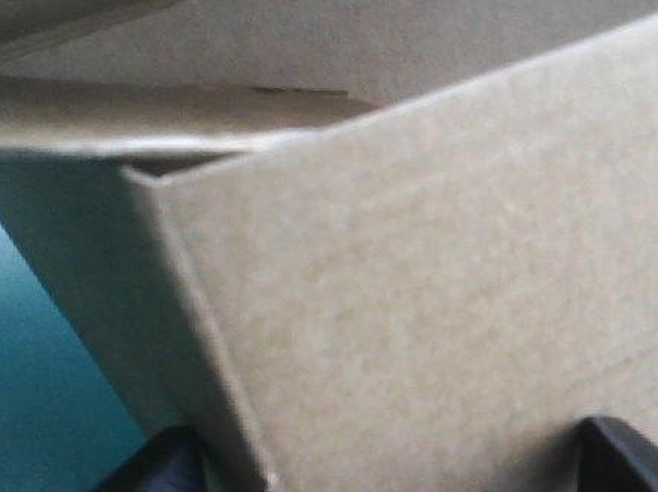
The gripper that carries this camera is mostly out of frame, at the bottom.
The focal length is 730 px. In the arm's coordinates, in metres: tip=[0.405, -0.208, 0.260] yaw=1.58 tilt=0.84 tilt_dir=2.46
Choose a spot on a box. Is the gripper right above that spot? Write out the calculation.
Box: pixel (483, 259)
Spot straight below the gripper: (396, 475)
Error right in the picture ≈ -0.009 m (measured parallel to the ground, though from here the point appears right of the landing spot)
Error up in the picture ≈ 0.027 m
Picture right, in the arm's axes = (cos(yaw), sin(yaw)) = (cos(1.58), sin(1.58)) = (-0.009, 1.000)
Picture up, in the arm's axes = (-sin(yaw), cos(yaw)) = (-1.000, -0.009)
Move = error right × picture right + error up × picture up = -0.009 × (-0.009, 1.000) + 0.027 × (-1.000, -0.009) = (-0.027, -0.009) m
Target = tip + move = (0.405, -0.208) + (-0.027, -0.009) = (0.378, -0.217) m
Length of the move = √((-0.027)² + (-0.009)²) = 0.028 m
Lined up (within 0.02 m)? 0.028 ≥ 0.02, so no
